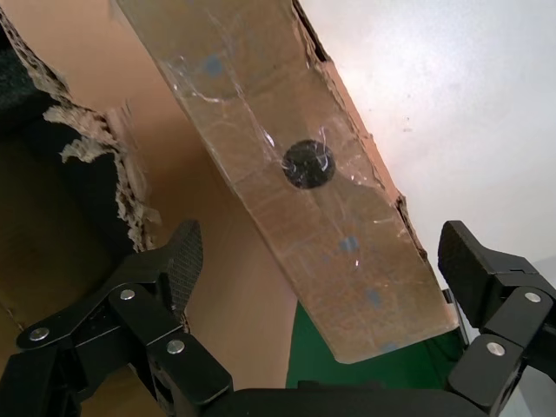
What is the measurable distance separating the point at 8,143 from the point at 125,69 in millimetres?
308

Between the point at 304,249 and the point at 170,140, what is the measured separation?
0.151m

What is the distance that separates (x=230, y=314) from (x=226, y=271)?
33 millimetres

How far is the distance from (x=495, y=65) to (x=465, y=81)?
0.087 ft

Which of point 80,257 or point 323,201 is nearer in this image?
point 323,201

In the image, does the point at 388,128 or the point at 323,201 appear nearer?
the point at 323,201

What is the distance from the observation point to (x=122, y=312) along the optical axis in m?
0.100

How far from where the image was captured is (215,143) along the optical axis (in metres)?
0.142

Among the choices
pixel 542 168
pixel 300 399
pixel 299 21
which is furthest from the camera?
pixel 542 168

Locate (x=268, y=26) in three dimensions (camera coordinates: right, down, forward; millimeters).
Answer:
(-3, -60, 125)

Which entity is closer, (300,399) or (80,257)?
(300,399)

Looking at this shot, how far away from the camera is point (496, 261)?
122 mm

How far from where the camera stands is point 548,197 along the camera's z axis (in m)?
0.351

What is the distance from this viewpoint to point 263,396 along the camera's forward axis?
0.071m

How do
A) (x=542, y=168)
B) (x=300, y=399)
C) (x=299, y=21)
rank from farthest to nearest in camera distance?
1. (x=542, y=168)
2. (x=299, y=21)
3. (x=300, y=399)

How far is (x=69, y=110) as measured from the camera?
19.4 centimetres

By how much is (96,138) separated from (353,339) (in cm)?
15.9

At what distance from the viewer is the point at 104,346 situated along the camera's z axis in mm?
101

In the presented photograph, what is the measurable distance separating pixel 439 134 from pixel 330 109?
0.255 m

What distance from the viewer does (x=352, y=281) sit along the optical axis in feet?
0.505

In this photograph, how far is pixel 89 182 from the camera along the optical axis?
0.476 metres

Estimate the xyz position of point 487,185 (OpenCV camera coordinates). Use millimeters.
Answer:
(205, -22, 356)

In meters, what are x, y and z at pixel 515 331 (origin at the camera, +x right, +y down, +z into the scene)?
(0.057, 0.029, 0.086)
